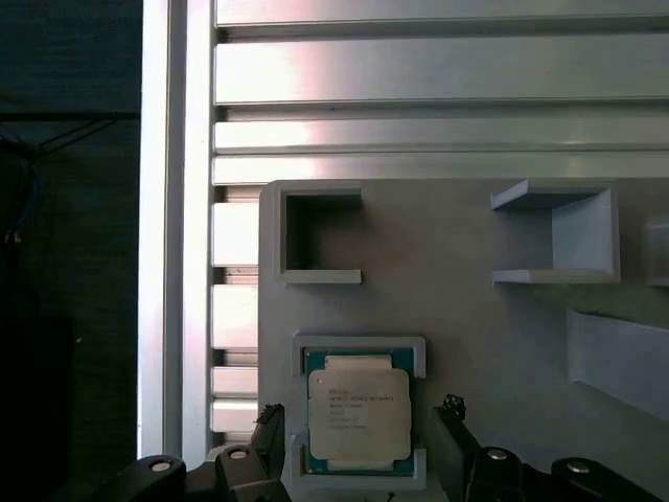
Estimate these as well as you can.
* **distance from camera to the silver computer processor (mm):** 174
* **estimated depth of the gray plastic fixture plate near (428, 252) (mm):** 191
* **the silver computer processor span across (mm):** 43
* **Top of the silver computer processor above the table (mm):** 24
